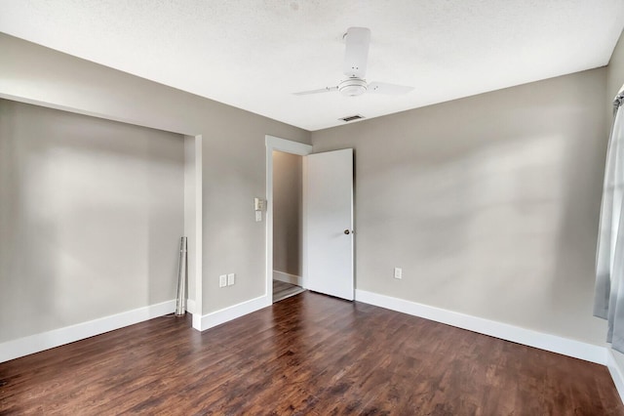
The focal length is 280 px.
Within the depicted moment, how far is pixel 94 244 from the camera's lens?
9.07 feet

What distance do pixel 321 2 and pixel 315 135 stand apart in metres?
2.73

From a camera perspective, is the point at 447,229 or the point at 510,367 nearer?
the point at 510,367

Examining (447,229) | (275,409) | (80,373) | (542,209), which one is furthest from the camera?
(447,229)

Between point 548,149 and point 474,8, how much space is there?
5.36ft

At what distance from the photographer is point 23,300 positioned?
7.74 ft

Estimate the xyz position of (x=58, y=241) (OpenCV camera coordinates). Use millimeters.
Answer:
(-2312, 306, 2549)

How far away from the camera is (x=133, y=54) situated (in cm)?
206

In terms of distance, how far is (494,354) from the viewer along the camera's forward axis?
2.45m

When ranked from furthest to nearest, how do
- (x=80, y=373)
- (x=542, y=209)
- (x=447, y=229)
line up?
(x=447, y=229)
(x=542, y=209)
(x=80, y=373)

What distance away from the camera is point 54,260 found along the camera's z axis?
2.52m

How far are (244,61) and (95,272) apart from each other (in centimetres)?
248

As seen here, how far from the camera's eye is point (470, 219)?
9.55ft

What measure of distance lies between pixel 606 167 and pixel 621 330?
1.15 metres

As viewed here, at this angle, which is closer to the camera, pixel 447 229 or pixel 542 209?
pixel 542 209

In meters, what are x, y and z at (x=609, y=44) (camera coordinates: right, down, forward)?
(2.07, -1.13, 1.94)

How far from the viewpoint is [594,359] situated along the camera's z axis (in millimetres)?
2314

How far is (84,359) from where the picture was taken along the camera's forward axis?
7.62 feet

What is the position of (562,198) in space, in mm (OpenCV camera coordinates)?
(2179, -81, 2439)

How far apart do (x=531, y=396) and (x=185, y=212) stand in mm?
3644

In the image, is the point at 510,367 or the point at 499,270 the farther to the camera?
the point at 499,270

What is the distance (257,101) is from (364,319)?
2.69m

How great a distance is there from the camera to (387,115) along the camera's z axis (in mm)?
3514
